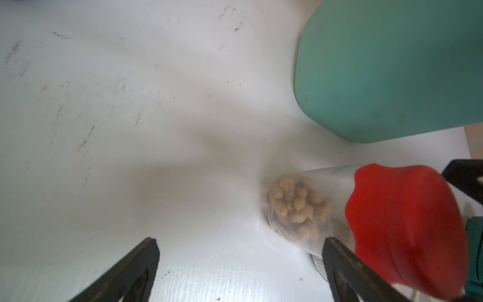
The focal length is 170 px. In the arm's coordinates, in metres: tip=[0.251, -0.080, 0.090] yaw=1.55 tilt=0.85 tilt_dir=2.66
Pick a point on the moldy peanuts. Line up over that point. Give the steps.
Moldy peanuts: pixel (297, 205)
Spot straight below the gripper: (205, 227)
Error right in the picture ≈ 0.066 m
Error up in the picture ≈ 0.018 m
Picture right, in the arm's axes = (cos(yaw), sin(yaw)) = (cos(1.55), sin(1.55)) = (0.021, 1.000)
Picture up, in the arm's axes = (-sin(yaw), cos(yaw)) = (-1.000, 0.021)
Move = error right × picture right + error up × picture up = 0.066 × (0.021, 1.000) + 0.018 × (-1.000, 0.021) = (-0.017, 0.066) m
Goal = tip + move = (0.251, -0.080) + (-0.017, 0.066) = (0.234, -0.014) m
Distance to move = √((-0.017)² + 0.066²) = 0.068 m
Lined up before moving (within 0.02 m)? 0.068 ≥ 0.02, so no
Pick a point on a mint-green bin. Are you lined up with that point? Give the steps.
Mint-green bin: pixel (392, 65)
Spot straight below the gripper: (205, 227)
Error right in the picture ≈ 0.126 m
Error up in the picture ≈ 0.129 m
Picture right, in the arm's axes = (cos(yaw), sin(yaw)) = (cos(1.55), sin(1.55)) = (0.021, 1.000)
Picture up, in the arm's axes = (-sin(yaw), cos(yaw)) = (-1.000, 0.021)
Move = error right × picture right + error up × picture up = 0.126 × (0.021, 1.000) + 0.129 × (-1.000, 0.021) = (-0.126, 0.129) m
Goal = tip + move = (0.251, -0.080) + (-0.126, 0.129) = (0.125, 0.049) m
Distance to move = √((-0.126)² + 0.129²) = 0.180 m
Lined up (within 0.02 m)? 0.180 ≥ 0.02, so no
